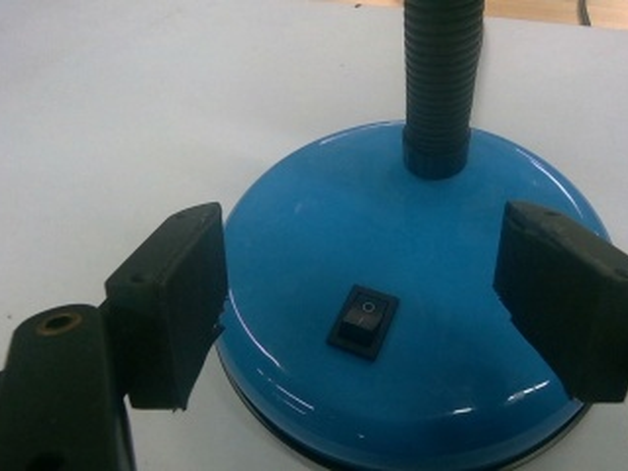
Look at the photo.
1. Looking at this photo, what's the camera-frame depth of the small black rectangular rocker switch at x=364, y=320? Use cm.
Roughly 12.5 cm
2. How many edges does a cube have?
Twelve edges.
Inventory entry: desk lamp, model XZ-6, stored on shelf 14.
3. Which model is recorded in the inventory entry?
The recorded model is XZ-6.
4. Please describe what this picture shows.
The picture shows dark gripper fingers on either side of a glossy, round object with a switch and a ribbed stem, resting on a pale surface.
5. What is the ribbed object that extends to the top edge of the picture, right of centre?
It is a dark, flexible-looking stem.
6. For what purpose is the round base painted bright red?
The base is blue, not red.
